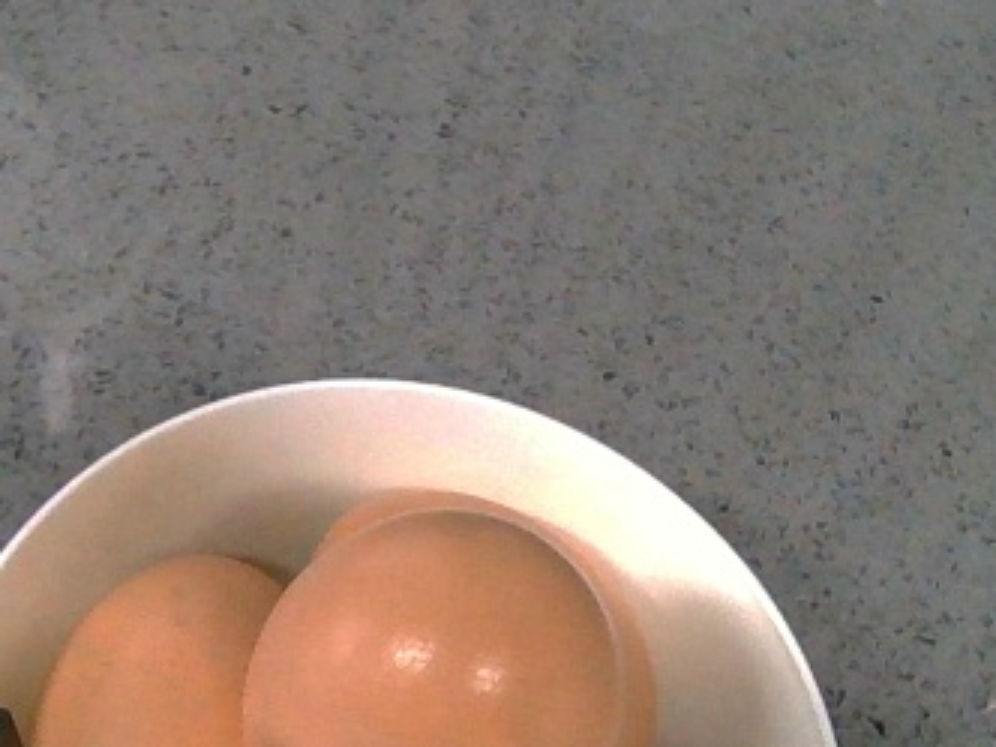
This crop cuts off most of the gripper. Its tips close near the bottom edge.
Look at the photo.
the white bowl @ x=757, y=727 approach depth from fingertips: 0.049 m
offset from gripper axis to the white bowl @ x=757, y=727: right by 0.044 m, then down by 0.043 m
